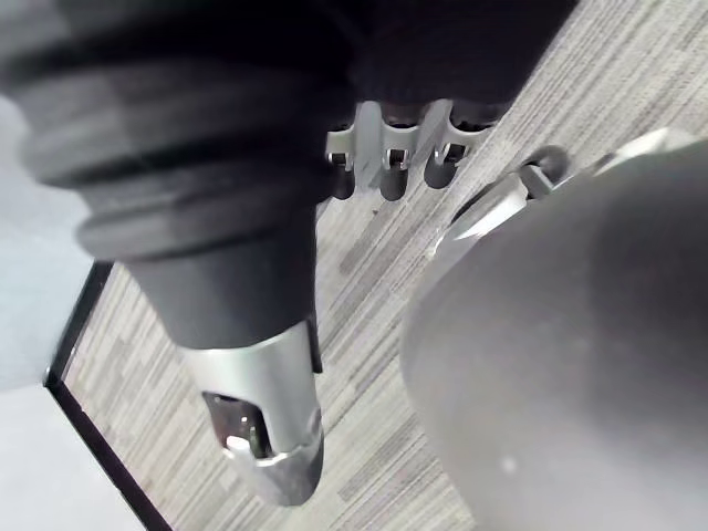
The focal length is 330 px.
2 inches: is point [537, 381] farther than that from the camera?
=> Yes.
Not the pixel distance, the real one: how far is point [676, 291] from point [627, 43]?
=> 23.1 inches.
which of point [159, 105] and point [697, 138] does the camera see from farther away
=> Point [697, 138].
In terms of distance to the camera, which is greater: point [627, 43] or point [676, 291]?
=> Point [627, 43].
